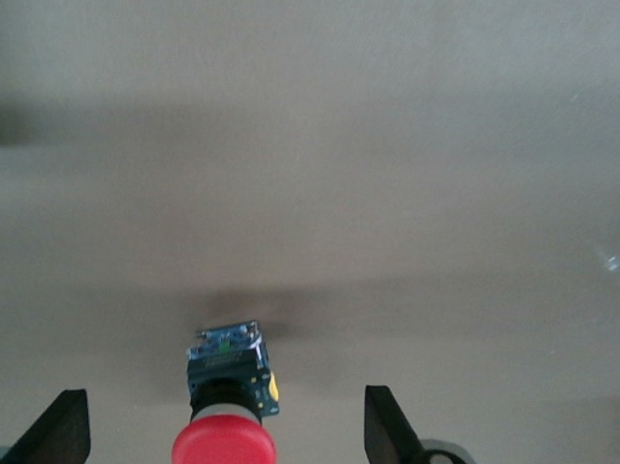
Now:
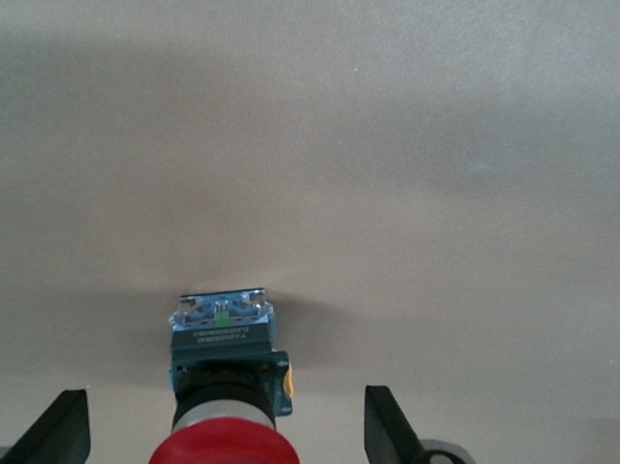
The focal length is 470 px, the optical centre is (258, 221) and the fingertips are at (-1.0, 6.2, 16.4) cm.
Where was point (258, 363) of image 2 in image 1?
[248, 377]
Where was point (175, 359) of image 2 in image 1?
[190, 379]
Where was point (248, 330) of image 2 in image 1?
[241, 354]
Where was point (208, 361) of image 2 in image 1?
[212, 379]
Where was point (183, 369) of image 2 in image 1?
[195, 386]
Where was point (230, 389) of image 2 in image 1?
[226, 396]
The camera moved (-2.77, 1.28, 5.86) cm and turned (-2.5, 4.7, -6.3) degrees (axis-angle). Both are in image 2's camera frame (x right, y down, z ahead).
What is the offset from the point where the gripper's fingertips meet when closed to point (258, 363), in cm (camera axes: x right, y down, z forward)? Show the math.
In image 1: (248, 377)
Lens distortion: small
Corrected for the turn = (248, 377) rotated by (2.5, -4.7, 6.3) degrees = (194, 351)
Disparity in x = 194 - 258 = -64 px
Pixels from centre = 194 - 258 = -64 px
Depth = (focal length * move right - pixels from centre * move ahead) / disparity = (470 * (-2.77) - (-64) * 5.86) / (-64) = (-1301.9 - (-375.04)) / (-64) = -926.86 / (-64) = 14.5 cm
Right of the camera = (x - centre x) * depth / focal length = (258 - 258) * 14.5 / 470 = 0.0 cm
Down from the camera = (y - centre y) * depth / focal length = (363 - 221) * 14.5 / 470 = 4.4 cm
Offset = (right, down, depth) - fingertips = (0.0, 4.4, 14.5) - (-1.0, 6.2, 16.4) = (1.0, -1.8, -1.9) cm
Between the fingers? no
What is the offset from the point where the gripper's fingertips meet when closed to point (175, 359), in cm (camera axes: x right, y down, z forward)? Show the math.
In image 1: (190, 379)
Lens distortion: small
Corrected for the turn = (190, 379) rotated by (2.5, -4.7, 6.3) degrees = (135, 348)
Disparity in x = 135 - 175 = -40 px
Pixels from centre = 135 - 258 = -123 px
Depth = (focal length * move right - pixels from centre * move ahead) / disparity = (470 * (-2.77) - (-123) * 5.86) / (-40) = (-1301.9 - (-720.78)) / (-40) = -581.12 / (-40) = 14.5 cm
Right of the camera = (x - centre x) * depth / focal length = (175 - 258) * 14.5 / 470 = -2.6 cm
Down from the camera = (y - centre y) * depth / focal length = (359 - 221) * 14.5 / 470 = 4.3 cm
Offset = (right, down, depth) - fingertips = (-2.6, 4.3, 14.5) - (-1.0, 6.2, 16.4) = (-1.6, -1.9, -1.9) cm
Between the fingers? no
